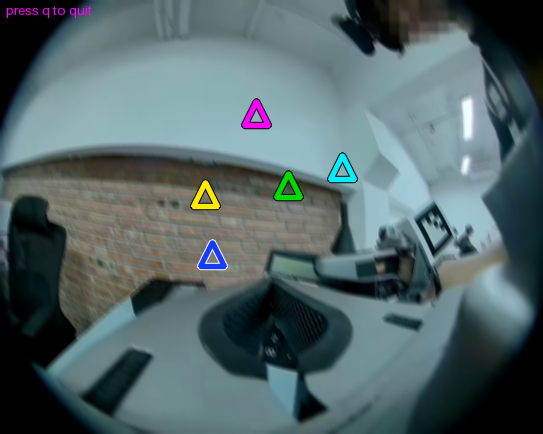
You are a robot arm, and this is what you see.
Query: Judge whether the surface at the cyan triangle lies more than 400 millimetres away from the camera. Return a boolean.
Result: true
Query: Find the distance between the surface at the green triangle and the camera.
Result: 744 millimetres
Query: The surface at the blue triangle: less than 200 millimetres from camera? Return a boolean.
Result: false
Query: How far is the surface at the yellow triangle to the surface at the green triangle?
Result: 461 millimetres
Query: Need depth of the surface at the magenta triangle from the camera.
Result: 564 millimetres
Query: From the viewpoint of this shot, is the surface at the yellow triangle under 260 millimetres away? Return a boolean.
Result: false
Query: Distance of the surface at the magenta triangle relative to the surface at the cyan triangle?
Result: 627 millimetres
